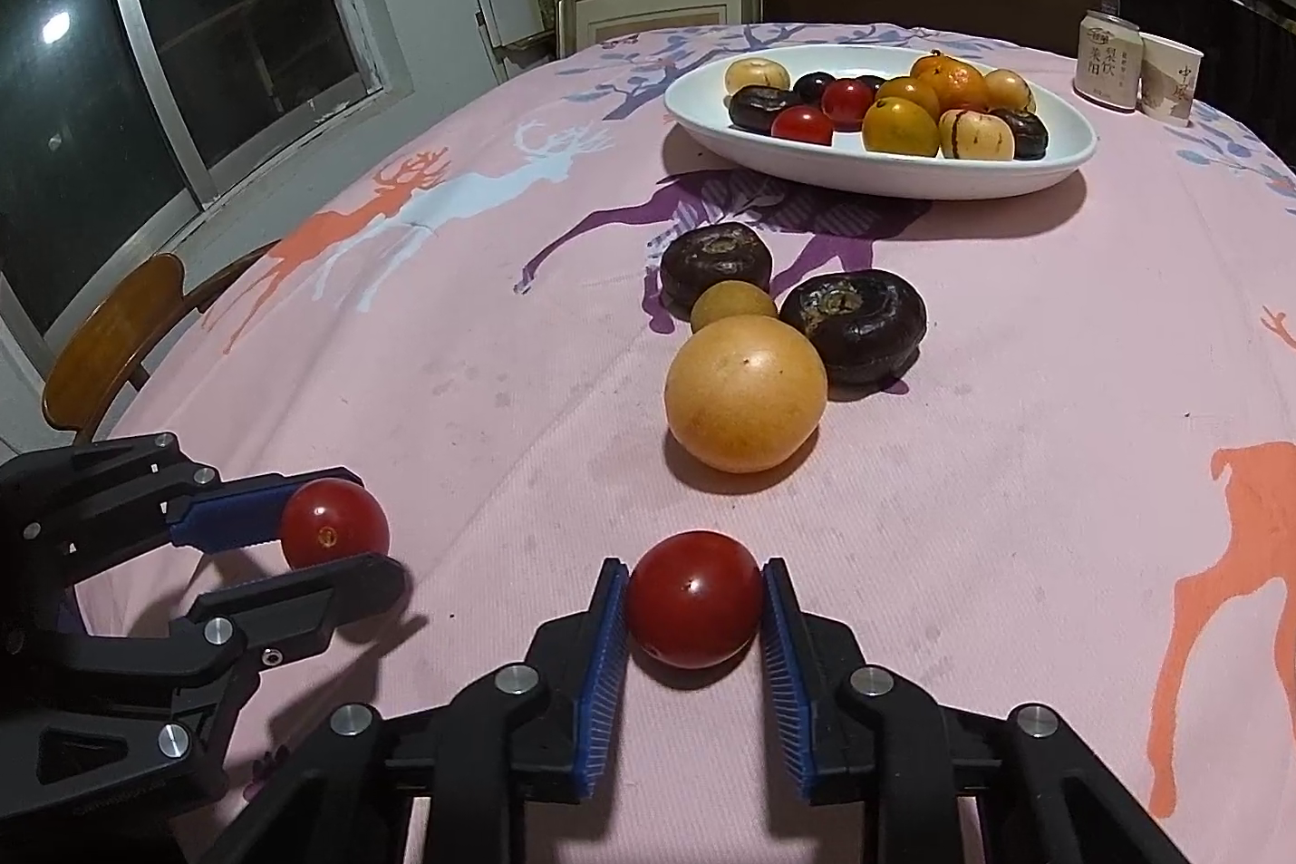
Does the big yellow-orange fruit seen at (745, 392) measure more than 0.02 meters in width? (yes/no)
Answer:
Yes.
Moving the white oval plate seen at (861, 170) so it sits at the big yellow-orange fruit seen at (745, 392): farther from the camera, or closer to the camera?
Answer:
Closer.
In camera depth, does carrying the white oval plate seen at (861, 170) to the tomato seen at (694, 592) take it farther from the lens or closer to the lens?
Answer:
Closer.
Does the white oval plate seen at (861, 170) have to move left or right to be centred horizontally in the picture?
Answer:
Left.
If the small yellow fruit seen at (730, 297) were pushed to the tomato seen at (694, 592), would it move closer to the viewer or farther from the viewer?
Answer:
Closer.
